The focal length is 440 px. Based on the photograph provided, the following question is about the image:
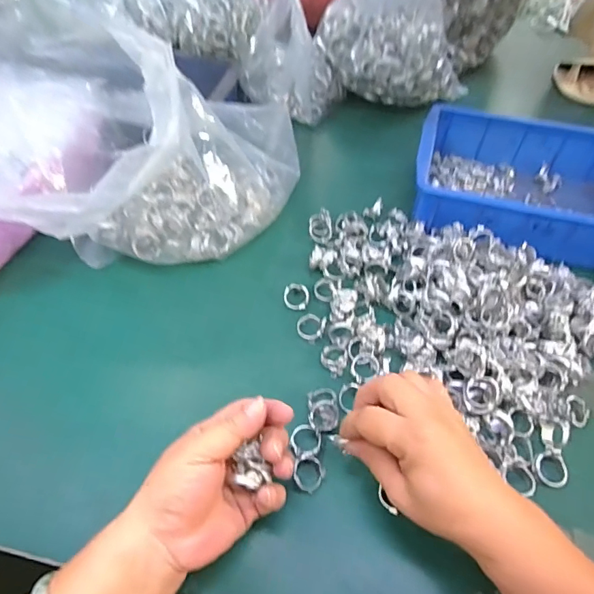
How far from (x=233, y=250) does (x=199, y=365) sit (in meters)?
0.129

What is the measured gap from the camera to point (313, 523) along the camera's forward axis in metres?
0.328

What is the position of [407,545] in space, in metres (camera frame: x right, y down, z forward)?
(0.079, 0.179, 0.316)

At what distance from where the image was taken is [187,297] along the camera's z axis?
469mm

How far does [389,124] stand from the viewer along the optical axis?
65.9 cm

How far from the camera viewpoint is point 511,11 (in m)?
0.698

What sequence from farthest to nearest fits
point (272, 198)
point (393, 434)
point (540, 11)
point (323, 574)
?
1. point (540, 11)
2. point (272, 198)
3. point (323, 574)
4. point (393, 434)

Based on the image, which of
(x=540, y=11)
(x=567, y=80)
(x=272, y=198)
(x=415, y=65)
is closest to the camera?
(x=272, y=198)

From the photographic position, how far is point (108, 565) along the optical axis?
253mm

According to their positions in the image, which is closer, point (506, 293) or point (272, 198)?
point (506, 293)

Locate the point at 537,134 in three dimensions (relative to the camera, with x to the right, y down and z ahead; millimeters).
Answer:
(296, -199, 539)

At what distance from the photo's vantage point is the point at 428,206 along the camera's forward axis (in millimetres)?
486

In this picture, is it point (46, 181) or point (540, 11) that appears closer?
point (46, 181)

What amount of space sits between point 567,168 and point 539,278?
21.2cm

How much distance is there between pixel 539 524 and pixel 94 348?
400mm

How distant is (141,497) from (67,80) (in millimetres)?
408

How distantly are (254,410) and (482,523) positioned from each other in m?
0.152

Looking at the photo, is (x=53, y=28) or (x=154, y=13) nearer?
(x=53, y=28)

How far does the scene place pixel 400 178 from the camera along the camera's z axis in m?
0.596

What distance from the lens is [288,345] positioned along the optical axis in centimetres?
43.2

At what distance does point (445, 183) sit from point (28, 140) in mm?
474

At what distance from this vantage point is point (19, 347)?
0.424 metres

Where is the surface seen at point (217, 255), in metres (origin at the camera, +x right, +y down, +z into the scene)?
(-0.086, -0.045, 0.474)
